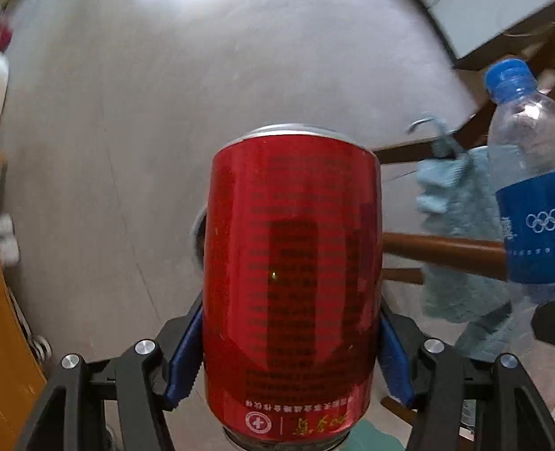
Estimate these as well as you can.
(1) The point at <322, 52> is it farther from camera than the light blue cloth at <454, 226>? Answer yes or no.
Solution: yes
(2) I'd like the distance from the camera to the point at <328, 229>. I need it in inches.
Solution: That's 3.2 in.
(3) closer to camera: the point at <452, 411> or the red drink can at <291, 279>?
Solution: The point at <452, 411> is the nearer one.
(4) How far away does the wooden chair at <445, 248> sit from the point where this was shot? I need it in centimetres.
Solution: Approximately 42.2 cm.
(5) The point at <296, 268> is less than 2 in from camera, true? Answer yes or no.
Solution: no
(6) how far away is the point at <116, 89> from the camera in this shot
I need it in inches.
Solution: 28.7 in or so.
